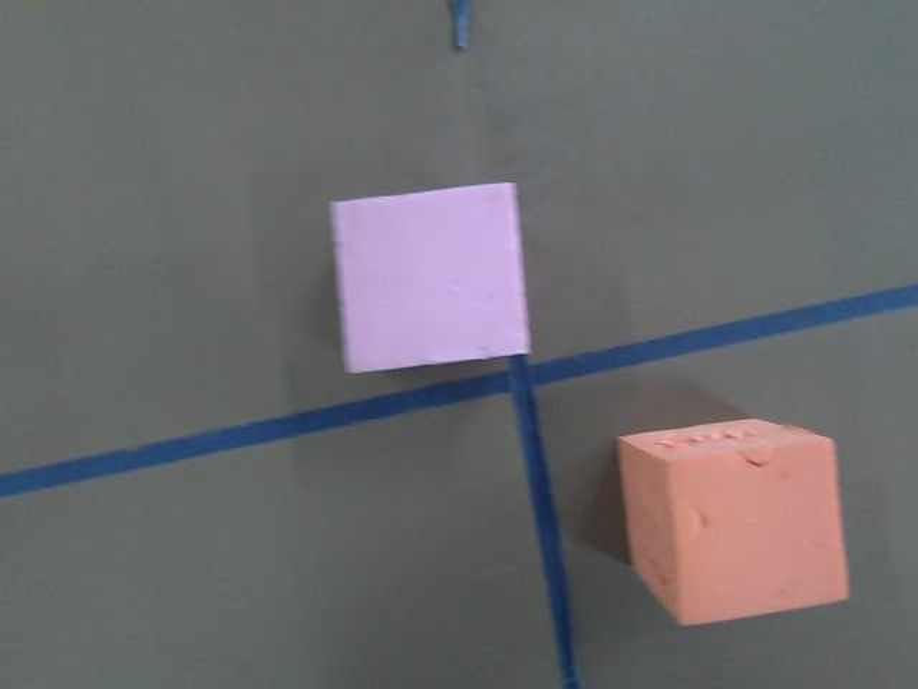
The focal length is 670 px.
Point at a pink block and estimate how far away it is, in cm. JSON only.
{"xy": [732, 503], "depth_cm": 23.3}
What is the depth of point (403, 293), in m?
0.23
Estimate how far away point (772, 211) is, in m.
0.30
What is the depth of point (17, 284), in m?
0.28
